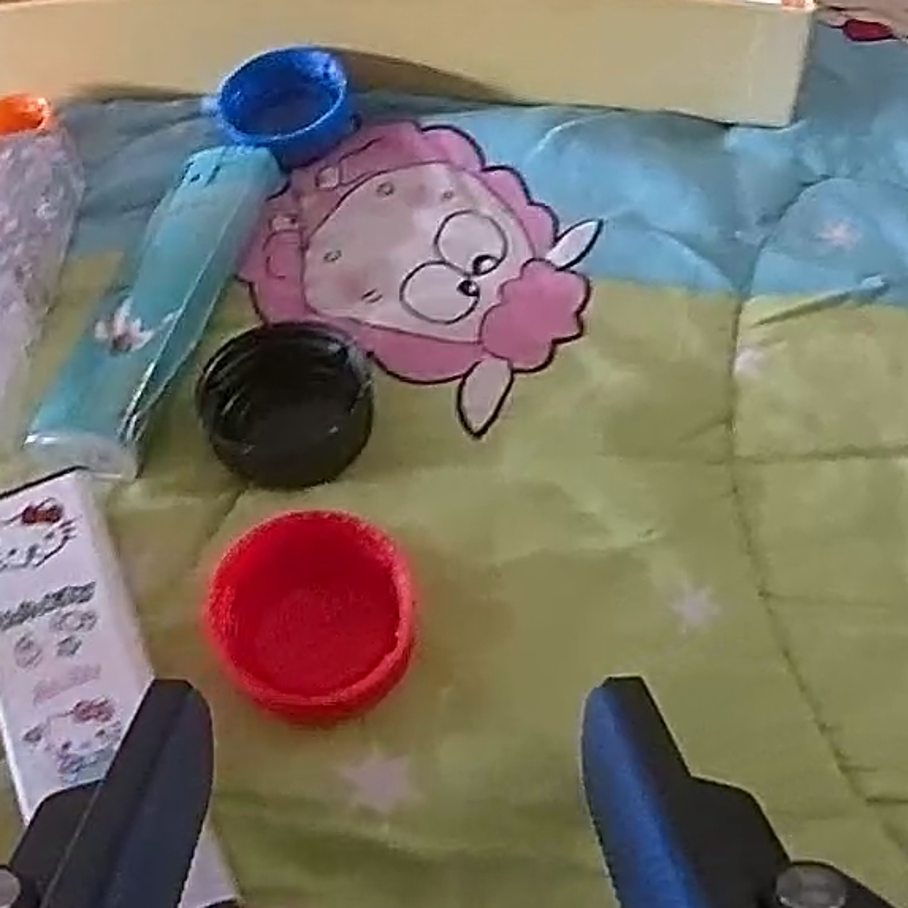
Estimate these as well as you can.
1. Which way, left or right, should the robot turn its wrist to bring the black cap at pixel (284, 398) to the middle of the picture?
left
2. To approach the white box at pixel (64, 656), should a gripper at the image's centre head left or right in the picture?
left
